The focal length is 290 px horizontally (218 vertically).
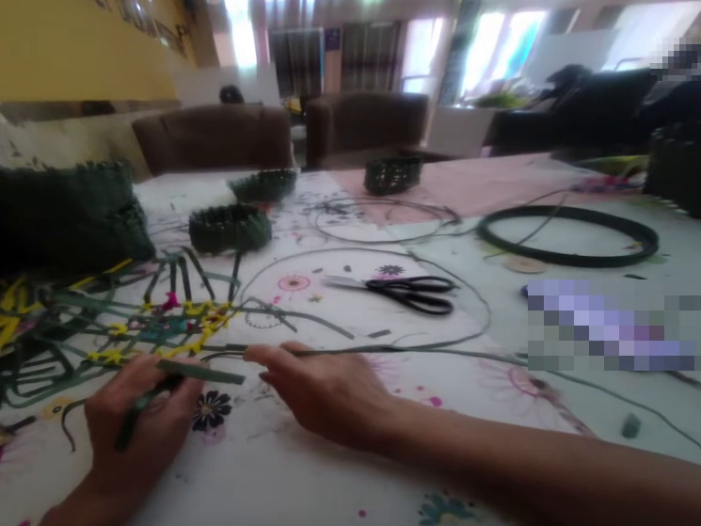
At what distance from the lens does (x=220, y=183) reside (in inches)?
36.36

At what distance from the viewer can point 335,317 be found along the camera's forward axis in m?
0.393

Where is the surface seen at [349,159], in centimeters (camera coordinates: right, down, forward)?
(-2.0, -70.1, 159.3)

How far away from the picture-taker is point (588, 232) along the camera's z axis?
671mm

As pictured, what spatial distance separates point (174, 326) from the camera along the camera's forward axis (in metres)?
0.306

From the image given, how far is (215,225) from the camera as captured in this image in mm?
495

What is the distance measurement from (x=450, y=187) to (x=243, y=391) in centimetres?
90.8

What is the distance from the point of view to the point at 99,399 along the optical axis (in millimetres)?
168

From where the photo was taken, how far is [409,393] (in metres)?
0.297

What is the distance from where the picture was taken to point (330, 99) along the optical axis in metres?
1.491

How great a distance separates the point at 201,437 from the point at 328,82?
5.820 meters

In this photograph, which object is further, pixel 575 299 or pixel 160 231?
pixel 160 231

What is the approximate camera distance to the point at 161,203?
809mm

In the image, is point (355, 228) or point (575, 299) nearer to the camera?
point (575, 299)

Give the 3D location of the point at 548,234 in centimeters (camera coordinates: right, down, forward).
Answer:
(37.4, -6.9, 66.5)

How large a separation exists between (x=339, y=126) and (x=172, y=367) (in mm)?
1680

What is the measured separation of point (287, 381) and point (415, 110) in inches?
73.99

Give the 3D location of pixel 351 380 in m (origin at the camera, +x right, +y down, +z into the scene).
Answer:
(0.000, 0.113, 0.208)

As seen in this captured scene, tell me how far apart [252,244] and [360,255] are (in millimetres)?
206

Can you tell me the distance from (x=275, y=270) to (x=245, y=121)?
4.188 feet
